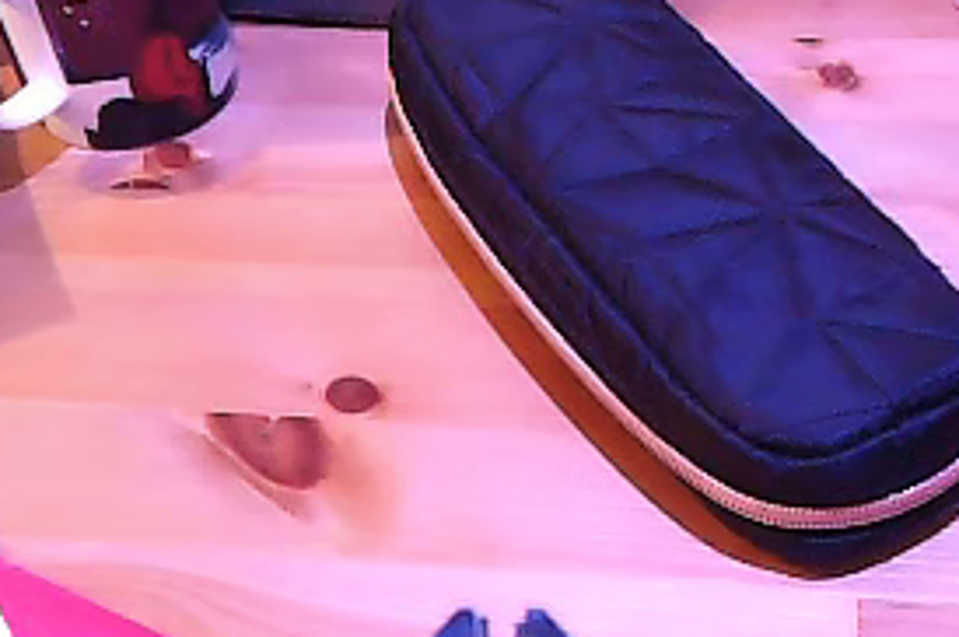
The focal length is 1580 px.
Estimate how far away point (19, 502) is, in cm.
40.9
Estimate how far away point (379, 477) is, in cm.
40.5
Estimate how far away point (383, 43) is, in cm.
55.1
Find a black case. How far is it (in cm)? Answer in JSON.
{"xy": [726, 292], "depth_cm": 37.8}
